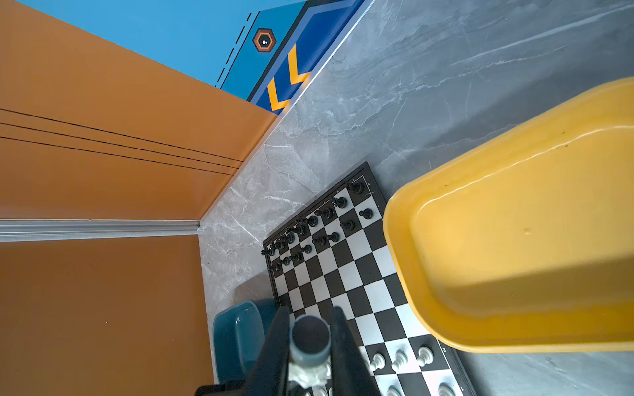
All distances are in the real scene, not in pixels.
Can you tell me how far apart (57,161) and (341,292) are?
68.6cm

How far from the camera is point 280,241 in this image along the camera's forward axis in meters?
0.48

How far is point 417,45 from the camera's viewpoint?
13.15 inches

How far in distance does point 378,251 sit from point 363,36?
0.36 meters

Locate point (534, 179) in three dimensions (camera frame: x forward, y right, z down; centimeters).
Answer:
(23.1, 23.4, -1.3)

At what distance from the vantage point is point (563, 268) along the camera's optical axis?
8.34 inches

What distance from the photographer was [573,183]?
0.21 meters

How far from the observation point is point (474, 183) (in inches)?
10.45

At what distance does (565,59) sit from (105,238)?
1.09m

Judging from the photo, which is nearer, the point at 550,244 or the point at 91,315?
the point at 550,244

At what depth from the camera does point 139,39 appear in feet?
1.23

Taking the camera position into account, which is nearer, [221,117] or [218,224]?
[221,117]

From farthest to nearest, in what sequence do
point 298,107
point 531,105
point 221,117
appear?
1. point 221,117
2. point 298,107
3. point 531,105

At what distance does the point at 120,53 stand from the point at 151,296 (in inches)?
26.74

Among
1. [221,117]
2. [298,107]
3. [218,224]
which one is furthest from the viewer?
[218,224]

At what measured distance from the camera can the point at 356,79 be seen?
40.9cm

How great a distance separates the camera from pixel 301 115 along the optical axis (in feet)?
1.67

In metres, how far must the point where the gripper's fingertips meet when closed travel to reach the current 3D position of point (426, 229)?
0.26

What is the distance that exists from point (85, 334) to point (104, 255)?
0.671ft

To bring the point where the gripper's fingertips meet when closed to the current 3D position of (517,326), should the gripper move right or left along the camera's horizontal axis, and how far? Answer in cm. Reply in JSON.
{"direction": "right", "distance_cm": 20.1}

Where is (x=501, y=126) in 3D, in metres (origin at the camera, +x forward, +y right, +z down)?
(0.257, 0.222, -0.072)

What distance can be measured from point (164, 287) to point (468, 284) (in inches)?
34.45

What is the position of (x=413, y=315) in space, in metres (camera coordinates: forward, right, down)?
(0.286, 0.134, 0.149)

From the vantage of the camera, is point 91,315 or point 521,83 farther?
point 91,315

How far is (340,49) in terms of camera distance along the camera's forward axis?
44.3 cm

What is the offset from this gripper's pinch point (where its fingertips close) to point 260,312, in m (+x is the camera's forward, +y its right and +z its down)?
(0.353, -0.099, 0.176)

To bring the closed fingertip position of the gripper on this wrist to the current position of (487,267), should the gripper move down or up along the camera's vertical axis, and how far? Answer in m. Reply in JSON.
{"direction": "down", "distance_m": 0.029}
